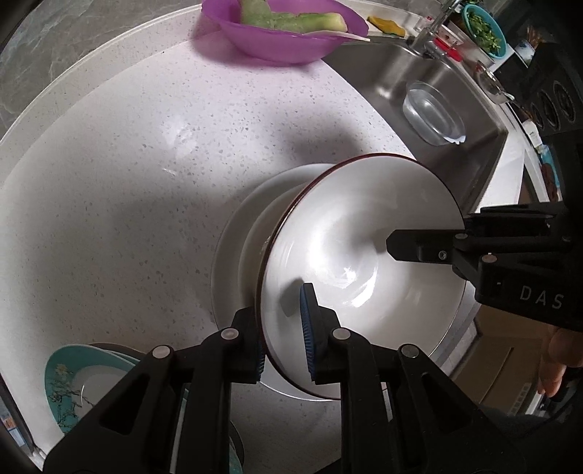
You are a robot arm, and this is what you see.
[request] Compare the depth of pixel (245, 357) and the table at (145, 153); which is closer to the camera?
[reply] The nearer one is pixel (245, 357).
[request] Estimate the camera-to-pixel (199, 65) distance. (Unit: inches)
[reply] Roughly 6.9 in.
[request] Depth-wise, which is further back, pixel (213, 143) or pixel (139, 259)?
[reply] I'd go with pixel (213, 143).
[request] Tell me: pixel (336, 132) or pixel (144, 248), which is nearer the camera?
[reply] That's pixel (144, 248).
